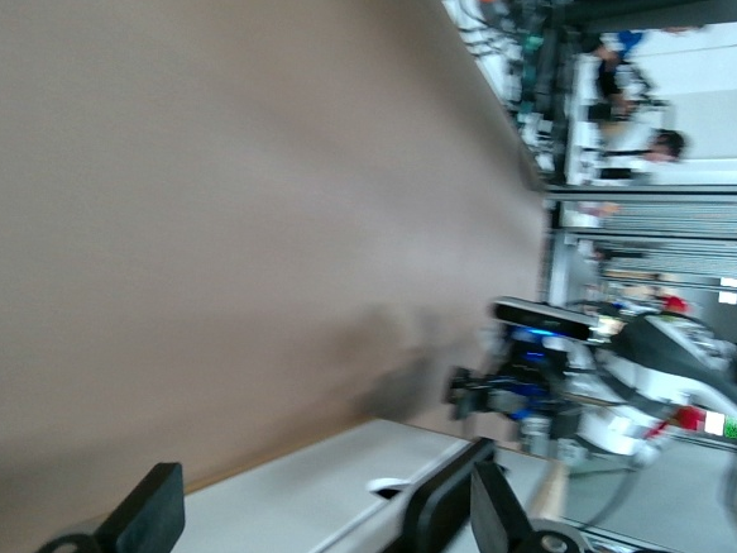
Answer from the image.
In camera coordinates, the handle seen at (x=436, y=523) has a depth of 27.9 centimeters.
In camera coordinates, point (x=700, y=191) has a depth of 129.4 centimeters.
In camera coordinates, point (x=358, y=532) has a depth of 30.7 centimeters.
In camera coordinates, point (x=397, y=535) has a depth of 29.9 centimeters.
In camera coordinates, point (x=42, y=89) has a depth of 22.4 centimeters.
